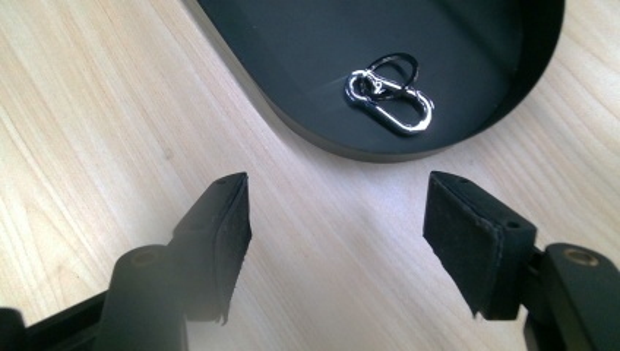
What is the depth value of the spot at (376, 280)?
160 mm
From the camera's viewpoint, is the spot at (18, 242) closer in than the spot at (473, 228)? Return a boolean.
False
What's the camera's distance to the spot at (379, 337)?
157 mm
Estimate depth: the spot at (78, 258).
168 mm
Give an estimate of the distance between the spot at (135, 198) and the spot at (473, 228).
163 mm
